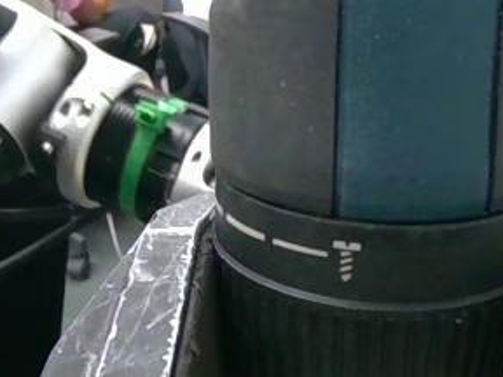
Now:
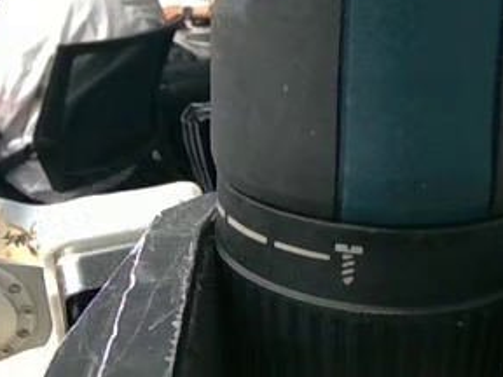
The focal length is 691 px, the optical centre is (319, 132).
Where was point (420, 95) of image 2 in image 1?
moved
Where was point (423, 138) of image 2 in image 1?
moved
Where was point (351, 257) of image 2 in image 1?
moved
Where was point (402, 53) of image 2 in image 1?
moved
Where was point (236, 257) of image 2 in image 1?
on the gripper
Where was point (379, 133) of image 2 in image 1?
moved
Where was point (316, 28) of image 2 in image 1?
moved
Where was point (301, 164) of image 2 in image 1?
moved
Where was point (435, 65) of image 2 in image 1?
moved
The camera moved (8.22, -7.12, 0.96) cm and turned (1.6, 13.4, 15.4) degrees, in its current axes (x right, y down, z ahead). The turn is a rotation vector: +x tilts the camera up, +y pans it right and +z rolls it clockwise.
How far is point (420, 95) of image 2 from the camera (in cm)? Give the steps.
Same point in image 1: it moved, so can't triangulate
Depth ≈ 6.6 cm
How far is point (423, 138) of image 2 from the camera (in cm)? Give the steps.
Same point in image 1: it moved, so can't triangulate
Depth ≈ 6.6 cm
